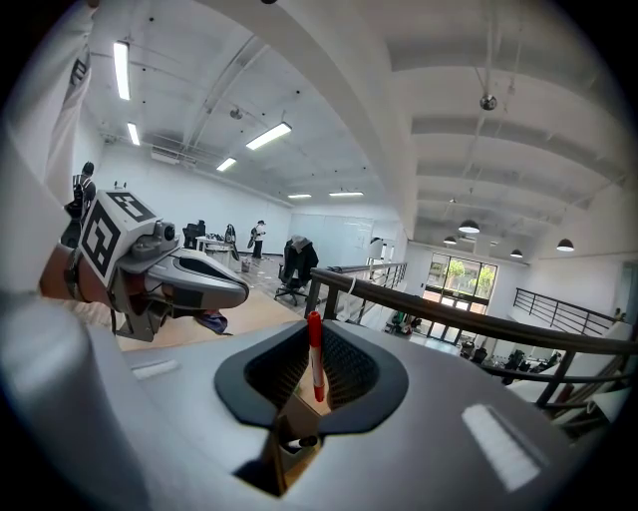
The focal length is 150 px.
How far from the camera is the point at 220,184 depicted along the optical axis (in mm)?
4358

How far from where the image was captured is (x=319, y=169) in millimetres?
4339

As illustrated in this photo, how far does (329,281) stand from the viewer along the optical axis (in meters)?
0.804

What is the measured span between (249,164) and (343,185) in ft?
10.763

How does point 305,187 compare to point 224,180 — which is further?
point 305,187

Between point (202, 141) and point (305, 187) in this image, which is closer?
point (202, 141)

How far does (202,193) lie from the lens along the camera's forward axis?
156.97 inches

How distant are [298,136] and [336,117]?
1054 mm

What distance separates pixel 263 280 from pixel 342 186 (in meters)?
3.936

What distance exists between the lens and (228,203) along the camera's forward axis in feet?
15.327

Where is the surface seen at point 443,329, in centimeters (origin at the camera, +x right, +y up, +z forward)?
(480.7, -308.2, 441.2)

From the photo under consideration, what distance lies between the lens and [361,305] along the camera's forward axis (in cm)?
183.0

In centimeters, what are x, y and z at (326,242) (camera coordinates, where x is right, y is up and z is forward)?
(26.4, 29.3, 524.1)

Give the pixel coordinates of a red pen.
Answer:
[315, 358]

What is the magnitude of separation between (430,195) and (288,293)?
4.665 meters

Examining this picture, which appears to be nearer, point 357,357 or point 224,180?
point 357,357

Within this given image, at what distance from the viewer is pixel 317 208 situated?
5350 mm

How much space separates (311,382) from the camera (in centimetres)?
36.1
